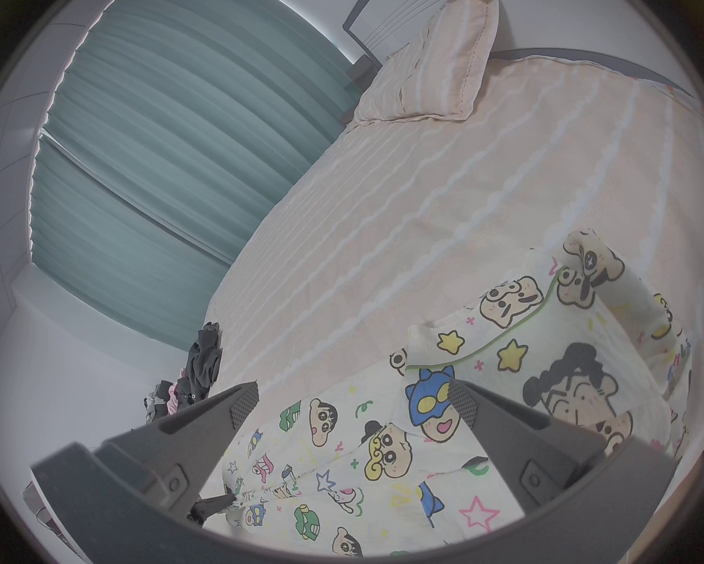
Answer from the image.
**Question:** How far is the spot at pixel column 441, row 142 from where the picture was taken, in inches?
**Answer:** 11.6 in.

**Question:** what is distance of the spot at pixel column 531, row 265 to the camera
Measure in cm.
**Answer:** 13.5 cm.

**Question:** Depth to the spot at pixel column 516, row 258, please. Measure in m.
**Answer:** 0.146 m.

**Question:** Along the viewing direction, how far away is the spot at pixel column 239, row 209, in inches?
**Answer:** 52.7 in.

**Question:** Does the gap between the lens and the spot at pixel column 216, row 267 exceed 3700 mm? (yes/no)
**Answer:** No.

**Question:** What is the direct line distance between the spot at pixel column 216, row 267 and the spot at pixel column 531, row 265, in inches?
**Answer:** 76.4 in.

